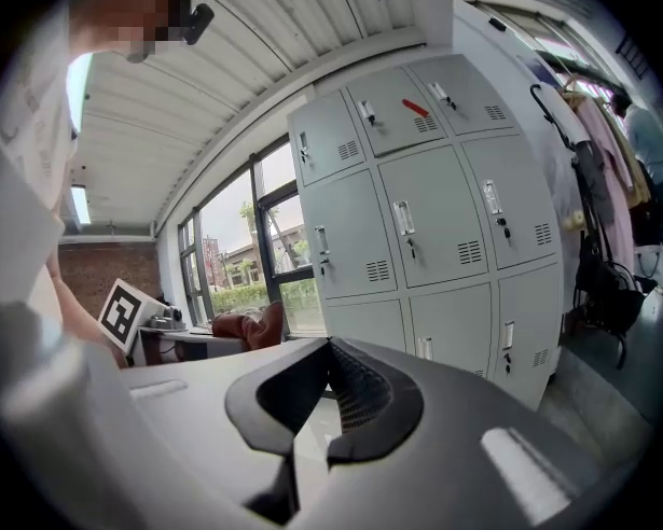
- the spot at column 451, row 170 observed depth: 15.3 inches.
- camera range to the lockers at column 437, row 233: 16.9 inches.
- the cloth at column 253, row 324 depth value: 5.7 inches.
